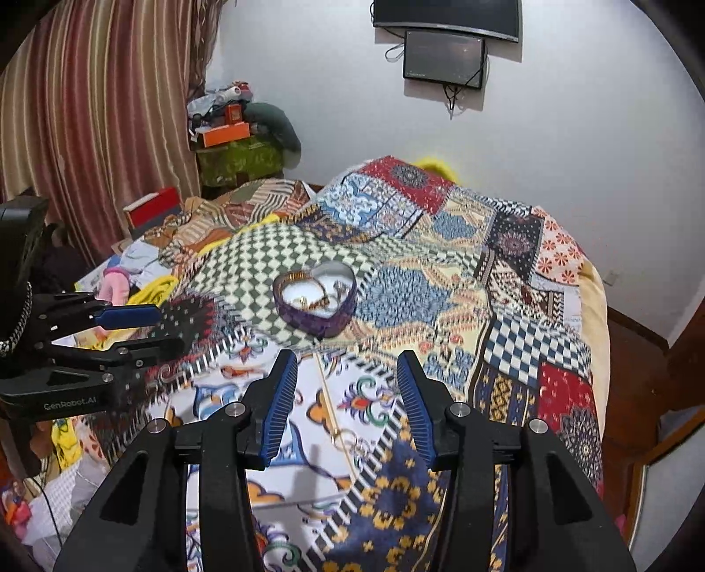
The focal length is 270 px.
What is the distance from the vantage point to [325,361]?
0.24 meters

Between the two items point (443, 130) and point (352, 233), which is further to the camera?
point (443, 130)

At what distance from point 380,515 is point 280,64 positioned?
2.04 m

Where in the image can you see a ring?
(350, 440)

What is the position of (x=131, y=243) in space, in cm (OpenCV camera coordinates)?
(-103.6, -23.5, 102.1)

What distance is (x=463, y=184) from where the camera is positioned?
1.28 m

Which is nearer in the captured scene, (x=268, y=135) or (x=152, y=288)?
(x=152, y=288)

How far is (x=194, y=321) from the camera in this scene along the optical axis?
291 millimetres

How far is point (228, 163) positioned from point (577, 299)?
172.3 cm

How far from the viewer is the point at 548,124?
0.83 m

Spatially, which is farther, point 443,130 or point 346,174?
point 443,130

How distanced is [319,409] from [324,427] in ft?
0.05

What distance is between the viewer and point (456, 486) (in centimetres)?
4.7

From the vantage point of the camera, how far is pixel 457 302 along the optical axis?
31.5cm

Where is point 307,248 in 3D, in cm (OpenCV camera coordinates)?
(-5.3, -6.3, 40.1)

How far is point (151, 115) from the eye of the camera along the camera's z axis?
1.16 meters

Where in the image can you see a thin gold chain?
(328, 401)

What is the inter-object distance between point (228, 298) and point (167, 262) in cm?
55.2

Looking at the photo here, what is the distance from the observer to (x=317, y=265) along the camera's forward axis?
346 millimetres
